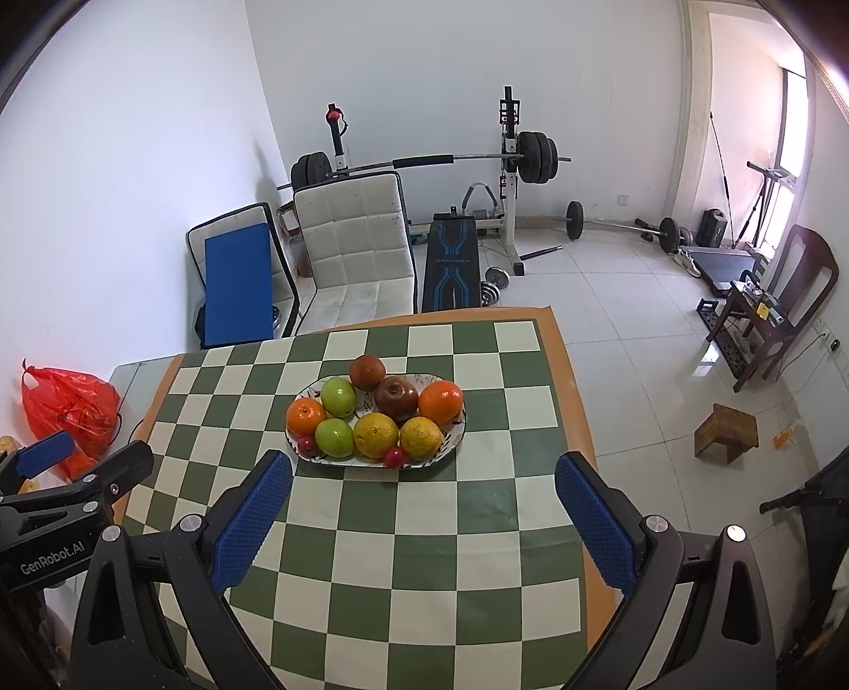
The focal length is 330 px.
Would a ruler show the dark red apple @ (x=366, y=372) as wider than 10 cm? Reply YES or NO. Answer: NO
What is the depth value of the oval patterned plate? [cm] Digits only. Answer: 44.0
